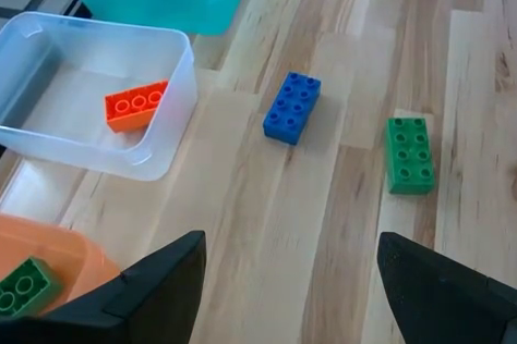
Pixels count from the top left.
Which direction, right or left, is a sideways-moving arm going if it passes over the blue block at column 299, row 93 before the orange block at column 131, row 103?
Left

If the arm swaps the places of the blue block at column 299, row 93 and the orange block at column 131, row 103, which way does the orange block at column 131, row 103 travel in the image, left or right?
Right

